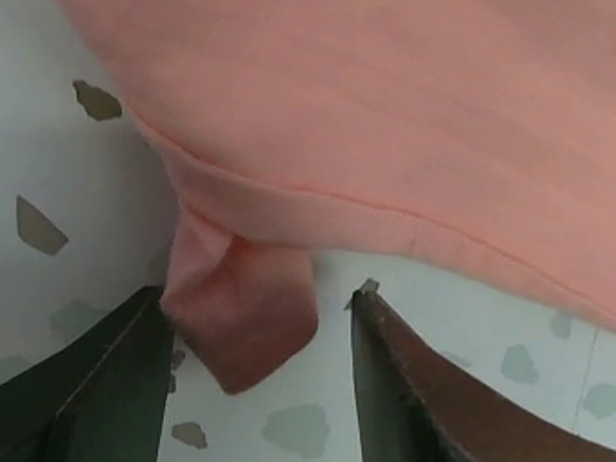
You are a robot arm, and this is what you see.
Prompt: Can you estimate how far the spot at pixel (335, 110) is from the spot at pixel (66, 393), in millimeters? Just the number.
Response: 73

Prompt: Distance, the spot at pixel (398, 328) to the spot at pixel (177, 50), in millimeters? Just the number.
Response: 59

Prompt: Tell me how far into the scene the spot at pixel (177, 50) sits, measured from the camera. Answer in millimeters. Just the number.
Response: 117

Prompt: Which of the spot at pixel (66, 393) and the spot at pixel (487, 311) is at the front, depth-wise?
Response: spot at pixel (66, 393)

Prompt: Which is further into the scene, the spot at pixel (346, 342) or the spot at pixel (335, 110)?
Response: spot at pixel (346, 342)

Prompt: Does the spot at pixel (291, 408) lie farther from the camera than the spot at pixel (398, 328)? True or false?
Response: true

Prompt: what's the real distance the spot at pixel (291, 408) to the spot at pixel (487, 311)
Answer in millimeters. Just the number.
Response: 56

